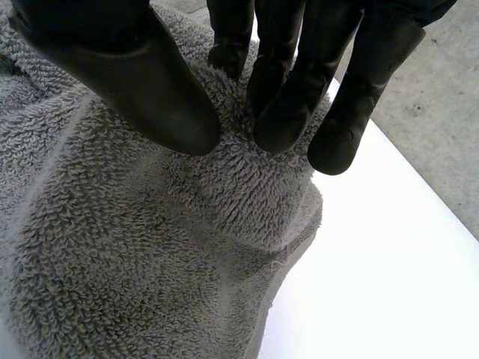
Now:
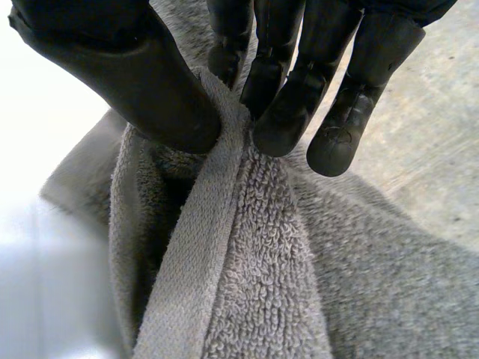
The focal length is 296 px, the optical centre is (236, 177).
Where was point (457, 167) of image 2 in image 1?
out of view
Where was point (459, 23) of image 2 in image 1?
out of view
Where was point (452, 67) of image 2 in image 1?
out of view
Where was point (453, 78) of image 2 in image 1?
out of view
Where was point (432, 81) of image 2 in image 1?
out of view
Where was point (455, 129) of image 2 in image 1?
out of view
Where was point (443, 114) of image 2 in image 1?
out of view
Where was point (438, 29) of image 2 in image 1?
out of view
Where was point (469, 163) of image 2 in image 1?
out of view
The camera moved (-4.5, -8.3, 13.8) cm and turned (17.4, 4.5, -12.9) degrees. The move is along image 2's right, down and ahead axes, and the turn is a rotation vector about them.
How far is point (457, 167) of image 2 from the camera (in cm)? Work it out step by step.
In image 1: out of view, so can't triangulate
Depth by eye ≈ 48.7 cm
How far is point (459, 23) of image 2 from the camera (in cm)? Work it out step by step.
In image 1: out of view, so can't triangulate
Depth by eye ≈ 52.6 cm
